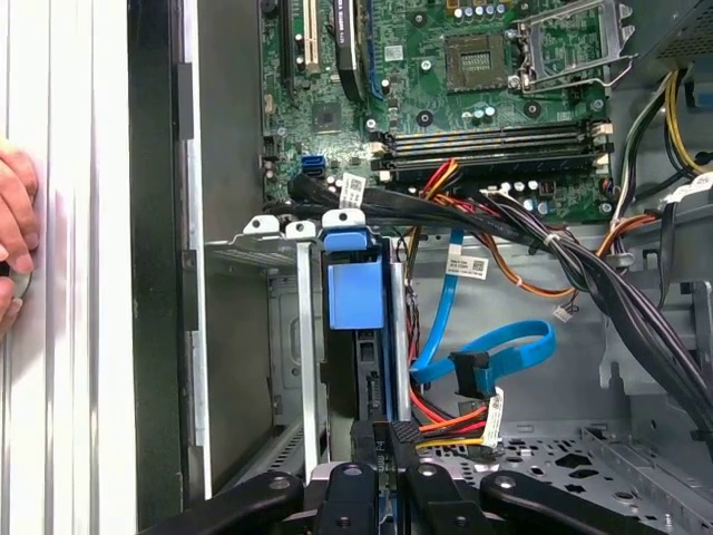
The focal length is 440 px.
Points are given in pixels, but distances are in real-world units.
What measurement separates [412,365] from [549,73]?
225 millimetres

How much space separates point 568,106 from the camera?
306 millimetres

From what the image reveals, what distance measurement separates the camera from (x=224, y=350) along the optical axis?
0.241m

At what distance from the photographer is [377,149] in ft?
0.996

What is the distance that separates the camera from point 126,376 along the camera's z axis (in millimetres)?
358

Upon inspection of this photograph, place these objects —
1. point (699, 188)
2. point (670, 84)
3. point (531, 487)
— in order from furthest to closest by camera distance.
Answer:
point (670, 84)
point (699, 188)
point (531, 487)

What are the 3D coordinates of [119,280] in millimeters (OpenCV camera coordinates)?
(-193, 7, 363)

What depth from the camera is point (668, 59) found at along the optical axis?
27.4 cm

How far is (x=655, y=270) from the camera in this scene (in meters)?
0.243

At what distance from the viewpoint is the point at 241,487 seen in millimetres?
104

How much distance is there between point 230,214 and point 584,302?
24.8 cm

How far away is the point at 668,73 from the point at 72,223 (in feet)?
1.517

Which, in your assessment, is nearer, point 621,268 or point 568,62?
point 621,268

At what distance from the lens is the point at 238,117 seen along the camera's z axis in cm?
27.0

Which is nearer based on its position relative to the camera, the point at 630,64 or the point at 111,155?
the point at 630,64

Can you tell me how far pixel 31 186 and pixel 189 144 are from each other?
0.281 m

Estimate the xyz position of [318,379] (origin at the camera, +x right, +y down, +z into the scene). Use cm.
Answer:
(-1.5, 4.5, 18.4)
